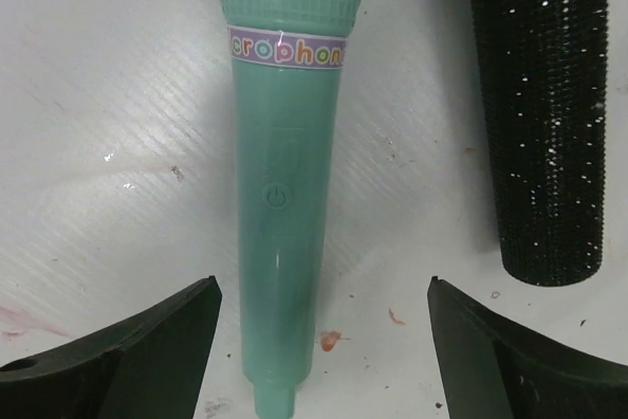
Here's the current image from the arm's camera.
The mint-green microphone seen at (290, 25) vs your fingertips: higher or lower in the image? Higher.
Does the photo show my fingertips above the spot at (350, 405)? Yes.
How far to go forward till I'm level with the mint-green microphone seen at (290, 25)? Approx. 1.3 inches.
